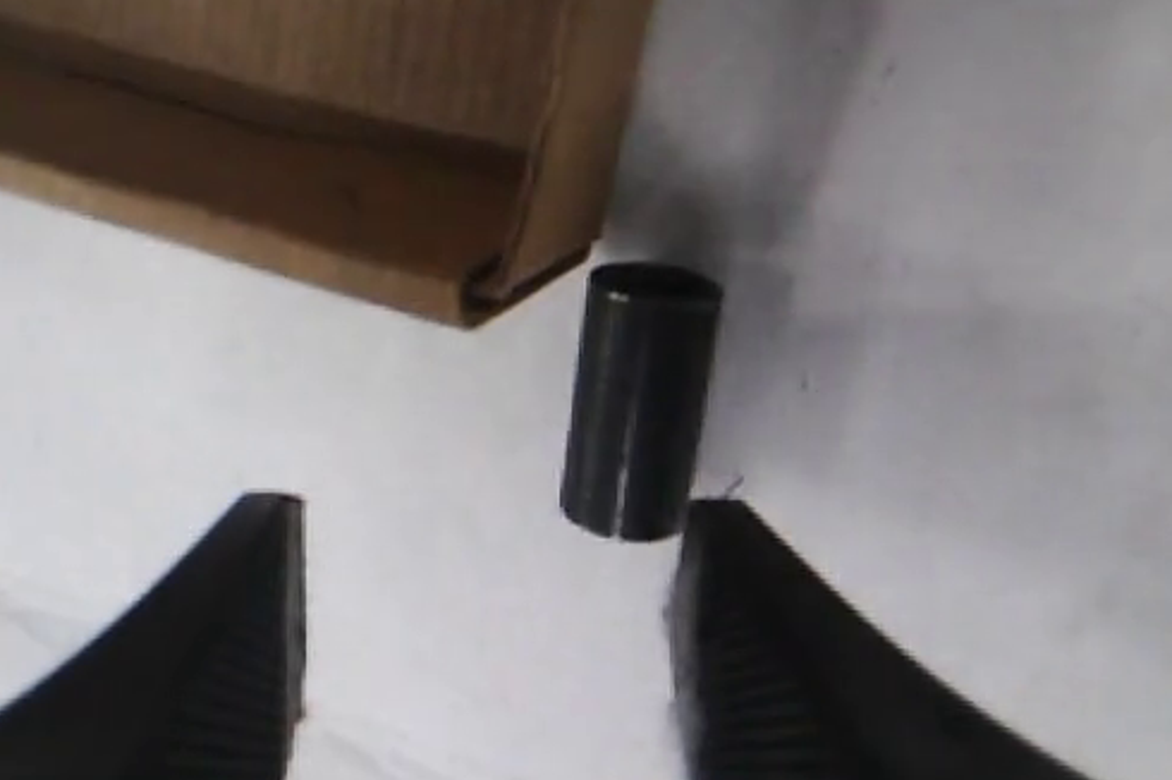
[INFO] grip width for the loose sleeve: 2 centimetres
[INFO] est. length of the loose sleeve: 4 centimetres
